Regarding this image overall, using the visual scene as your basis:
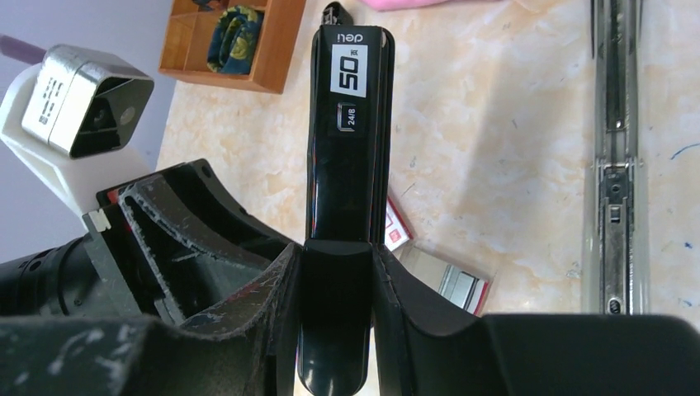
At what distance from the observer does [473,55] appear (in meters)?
0.31

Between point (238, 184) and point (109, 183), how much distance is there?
32.5cm

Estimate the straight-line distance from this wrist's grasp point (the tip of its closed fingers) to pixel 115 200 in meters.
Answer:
0.10

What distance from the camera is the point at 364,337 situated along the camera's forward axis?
13.0cm

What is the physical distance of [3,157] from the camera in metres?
0.52

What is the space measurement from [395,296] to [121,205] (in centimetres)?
12.5

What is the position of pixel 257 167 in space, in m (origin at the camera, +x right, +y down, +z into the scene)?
(-0.120, -0.044, 0.466)

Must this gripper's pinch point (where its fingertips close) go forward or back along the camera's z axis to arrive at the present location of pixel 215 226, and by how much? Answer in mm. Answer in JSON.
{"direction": "forward", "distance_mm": 45}

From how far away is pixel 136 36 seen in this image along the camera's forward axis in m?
0.59

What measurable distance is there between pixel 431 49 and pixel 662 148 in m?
0.19

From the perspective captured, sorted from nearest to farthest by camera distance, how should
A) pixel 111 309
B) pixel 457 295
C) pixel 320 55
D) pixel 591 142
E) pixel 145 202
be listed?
pixel 320 55, pixel 145 202, pixel 111 309, pixel 591 142, pixel 457 295

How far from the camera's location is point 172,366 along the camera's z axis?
1.40 inches

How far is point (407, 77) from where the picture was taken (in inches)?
13.49

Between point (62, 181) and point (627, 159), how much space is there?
29.4cm

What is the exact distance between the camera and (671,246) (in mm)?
218

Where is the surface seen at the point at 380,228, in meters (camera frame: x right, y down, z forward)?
(0.011, 0.011, 0.137)

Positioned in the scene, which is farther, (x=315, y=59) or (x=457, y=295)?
(x=457, y=295)

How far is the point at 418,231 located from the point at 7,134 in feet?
0.90

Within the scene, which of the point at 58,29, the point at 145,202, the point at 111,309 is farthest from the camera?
the point at 58,29

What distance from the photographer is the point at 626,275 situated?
0.679 feet

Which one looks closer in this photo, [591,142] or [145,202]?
[145,202]

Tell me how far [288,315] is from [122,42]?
0.67m

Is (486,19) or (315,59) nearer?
(315,59)

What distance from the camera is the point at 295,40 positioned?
0.44 meters

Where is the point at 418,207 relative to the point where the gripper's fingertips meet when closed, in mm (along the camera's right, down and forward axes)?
(66, -14, 174)

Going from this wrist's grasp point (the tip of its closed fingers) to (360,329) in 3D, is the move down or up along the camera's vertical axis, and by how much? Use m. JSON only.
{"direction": "down", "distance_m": 0.026}

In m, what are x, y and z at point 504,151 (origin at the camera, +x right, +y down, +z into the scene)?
(0.123, -0.039, 0.283)
